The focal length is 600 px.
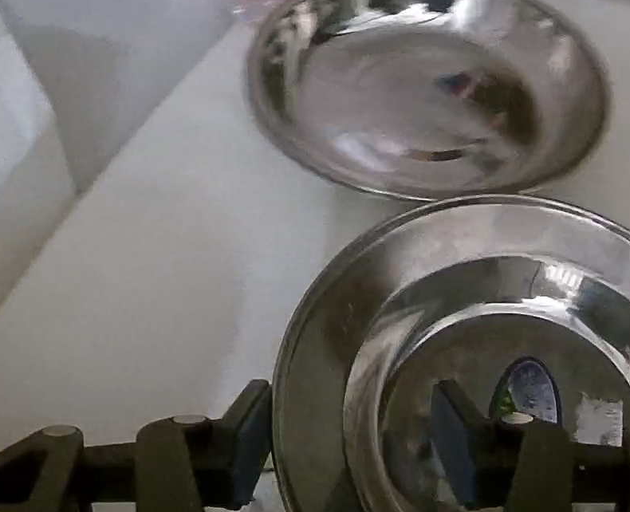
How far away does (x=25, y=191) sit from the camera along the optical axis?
0.23 meters

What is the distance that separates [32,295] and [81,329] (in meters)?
0.03

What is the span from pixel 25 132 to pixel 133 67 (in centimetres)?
7.7

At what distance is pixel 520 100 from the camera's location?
26.5cm

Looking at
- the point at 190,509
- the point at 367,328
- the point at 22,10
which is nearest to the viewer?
the point at 190,509

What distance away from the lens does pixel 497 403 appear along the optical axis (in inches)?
6.91

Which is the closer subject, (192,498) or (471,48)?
(192,498)

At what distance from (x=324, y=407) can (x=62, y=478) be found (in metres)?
0.09

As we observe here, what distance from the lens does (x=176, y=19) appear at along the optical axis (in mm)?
293

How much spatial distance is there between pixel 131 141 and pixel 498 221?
183 millimetres

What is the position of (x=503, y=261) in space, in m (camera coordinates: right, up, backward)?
(0.061, -0.002, -0.186)

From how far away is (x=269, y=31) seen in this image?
269 mm

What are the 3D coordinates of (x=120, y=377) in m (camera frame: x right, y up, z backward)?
(-0.073, -0.045, -0.211)

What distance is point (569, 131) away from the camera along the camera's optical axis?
24.0 centimetres

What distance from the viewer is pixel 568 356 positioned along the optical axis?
181 millimetres

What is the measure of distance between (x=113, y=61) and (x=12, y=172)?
0.08 meters

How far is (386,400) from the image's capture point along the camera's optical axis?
6.46 inches

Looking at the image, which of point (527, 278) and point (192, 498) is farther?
point (527, 278)

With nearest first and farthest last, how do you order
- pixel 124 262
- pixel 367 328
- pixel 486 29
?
pixel 367 328 → pixel 124 262 → pixel 486 29

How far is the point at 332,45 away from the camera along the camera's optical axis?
0.931 ft

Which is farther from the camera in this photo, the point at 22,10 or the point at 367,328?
the point at 22,10

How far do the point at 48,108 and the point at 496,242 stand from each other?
7.20 inches

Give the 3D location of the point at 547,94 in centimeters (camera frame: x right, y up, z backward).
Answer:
(10.9, 7.7, -26.0)
